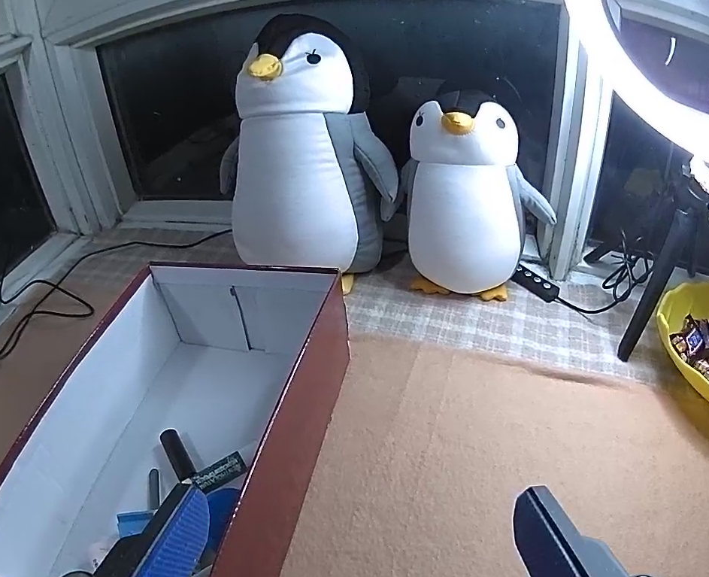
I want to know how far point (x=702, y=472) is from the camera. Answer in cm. 29.4 cm
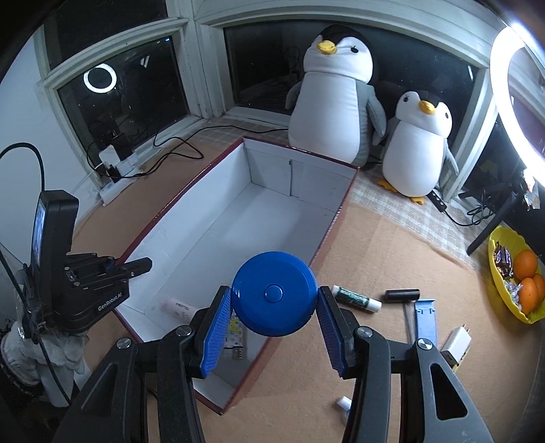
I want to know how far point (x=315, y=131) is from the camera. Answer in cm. 35.0 cm
